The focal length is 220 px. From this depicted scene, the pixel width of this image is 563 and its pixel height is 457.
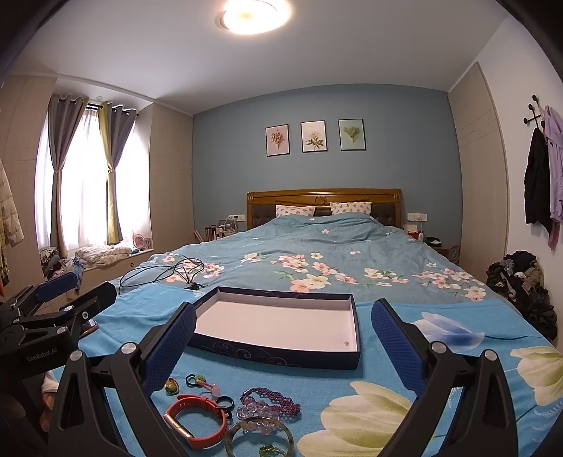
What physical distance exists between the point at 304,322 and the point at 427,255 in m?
1.04

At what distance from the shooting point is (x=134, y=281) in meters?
0.81

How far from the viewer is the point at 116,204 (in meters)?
1.98

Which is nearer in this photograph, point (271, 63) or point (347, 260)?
point (347, 260)

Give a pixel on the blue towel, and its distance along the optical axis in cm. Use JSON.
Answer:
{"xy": [316, 390], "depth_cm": 21.2}

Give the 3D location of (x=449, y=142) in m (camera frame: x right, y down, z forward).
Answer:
(1.991, -1.209, 1.798)

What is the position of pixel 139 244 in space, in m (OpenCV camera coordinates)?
(-1.778, 0.016, 2.257)

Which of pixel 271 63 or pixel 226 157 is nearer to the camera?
pixel 271 63

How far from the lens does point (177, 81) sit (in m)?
1.72

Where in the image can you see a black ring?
(225, 402)

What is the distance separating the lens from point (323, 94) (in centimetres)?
216.5

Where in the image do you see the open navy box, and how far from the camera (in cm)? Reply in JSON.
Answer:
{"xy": [282, 354], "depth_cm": 25.7}

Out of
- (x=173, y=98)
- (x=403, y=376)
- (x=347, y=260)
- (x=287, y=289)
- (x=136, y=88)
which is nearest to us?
(x=403, y=376)

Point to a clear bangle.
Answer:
(258,438)

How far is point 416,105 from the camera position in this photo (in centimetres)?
184.0

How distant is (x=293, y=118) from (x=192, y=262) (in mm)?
2128

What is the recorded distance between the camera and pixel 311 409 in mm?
183

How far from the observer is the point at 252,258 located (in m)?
1.02

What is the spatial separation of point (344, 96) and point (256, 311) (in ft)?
8.77

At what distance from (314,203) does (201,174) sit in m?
1.71

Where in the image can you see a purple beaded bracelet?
[271,397]

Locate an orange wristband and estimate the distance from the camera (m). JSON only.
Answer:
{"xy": [197, 419], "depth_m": 0.160}

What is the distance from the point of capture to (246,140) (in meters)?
2.57
